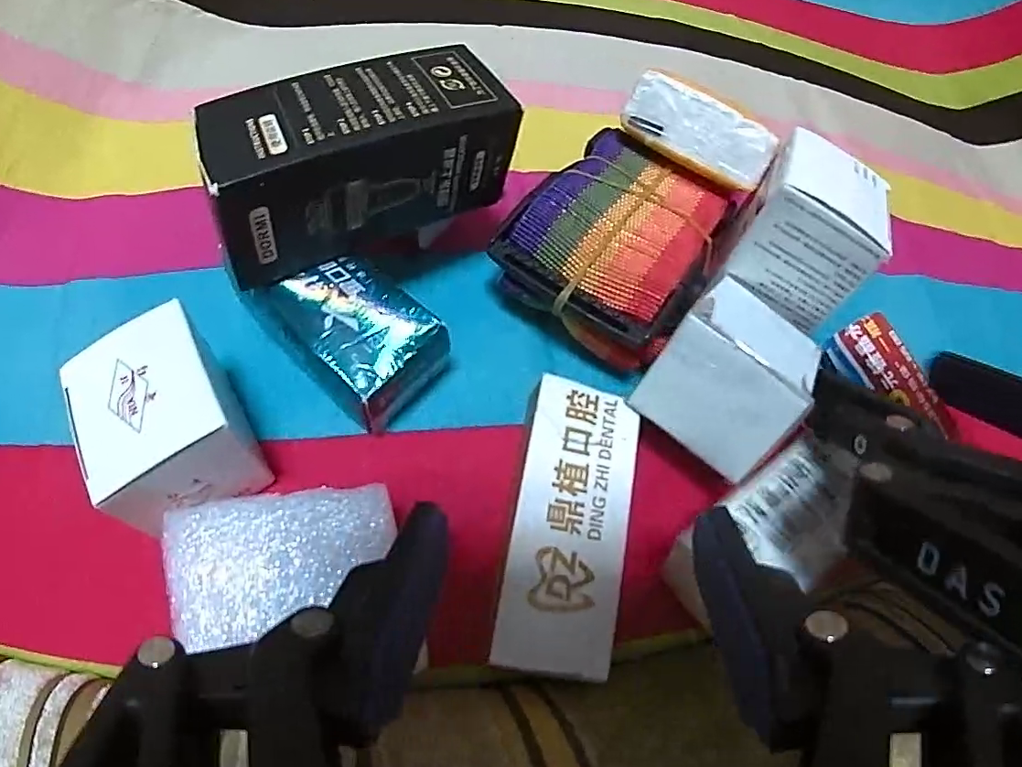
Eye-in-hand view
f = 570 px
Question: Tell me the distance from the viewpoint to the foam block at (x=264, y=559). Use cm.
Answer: 11.7 cm

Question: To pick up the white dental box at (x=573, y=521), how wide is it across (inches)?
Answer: 1.3 in

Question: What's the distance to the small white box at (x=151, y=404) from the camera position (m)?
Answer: 0.111 m

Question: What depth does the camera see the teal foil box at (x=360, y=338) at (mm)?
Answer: 155 mm

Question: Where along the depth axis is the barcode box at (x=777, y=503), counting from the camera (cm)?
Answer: 14.4 cm

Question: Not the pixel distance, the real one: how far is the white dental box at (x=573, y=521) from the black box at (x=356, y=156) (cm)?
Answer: 11.5 cm

